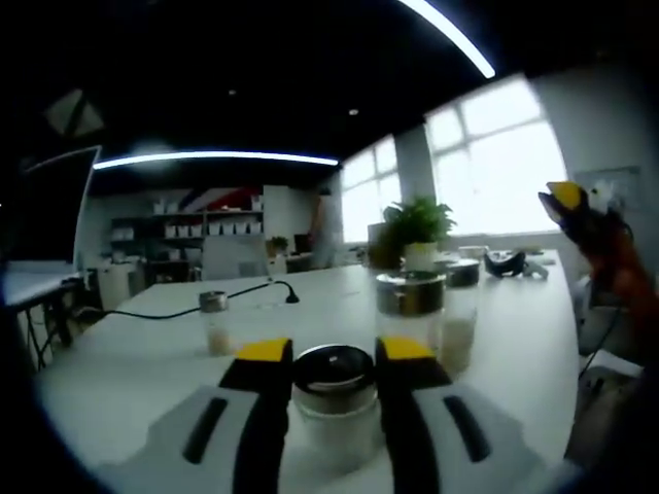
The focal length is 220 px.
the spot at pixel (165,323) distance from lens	0.334 meters
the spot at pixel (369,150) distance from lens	3.989 meters
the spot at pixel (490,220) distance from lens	2.021 meters
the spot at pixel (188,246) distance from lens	4.372 meters
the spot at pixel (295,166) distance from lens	5.412 meters
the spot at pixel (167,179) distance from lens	4.147 meters
